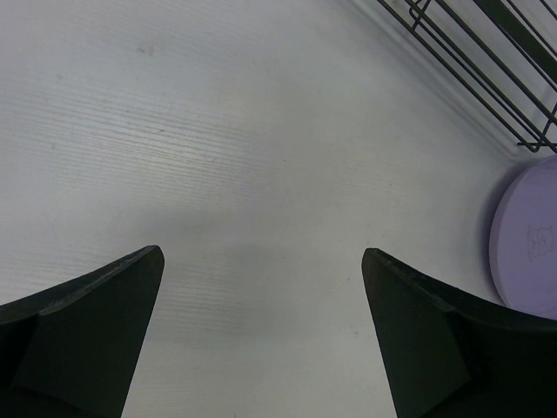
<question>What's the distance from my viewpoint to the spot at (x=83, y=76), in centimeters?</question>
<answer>23.7</answer>
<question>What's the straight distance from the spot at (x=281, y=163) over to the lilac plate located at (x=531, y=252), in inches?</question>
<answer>12.4</answer>
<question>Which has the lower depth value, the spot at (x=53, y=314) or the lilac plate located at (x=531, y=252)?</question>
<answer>spot at (x=53, y=314)</answer>
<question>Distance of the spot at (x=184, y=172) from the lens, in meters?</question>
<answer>0.263</answer>
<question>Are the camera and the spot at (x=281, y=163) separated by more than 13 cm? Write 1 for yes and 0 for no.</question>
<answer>1</answer>
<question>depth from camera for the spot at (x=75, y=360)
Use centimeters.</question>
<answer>8.5</answer>
